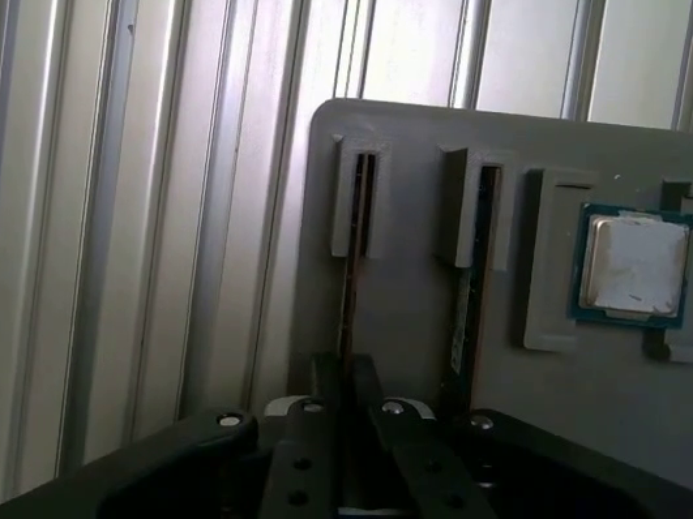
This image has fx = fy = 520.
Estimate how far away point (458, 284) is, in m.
0.169
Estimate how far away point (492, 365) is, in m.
0.171
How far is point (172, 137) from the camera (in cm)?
17.2
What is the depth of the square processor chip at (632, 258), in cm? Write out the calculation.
Actual size ≈ 3.6 cm
Edge pixels: (625, 323), (638, 210)
Size in pixels = √((638 − 625)² + (323 − 210)²) = 114 px
Distance from the camera = focal length × actual size / size in pixels = 520 × 3.6 / 114 = 16.4 cm
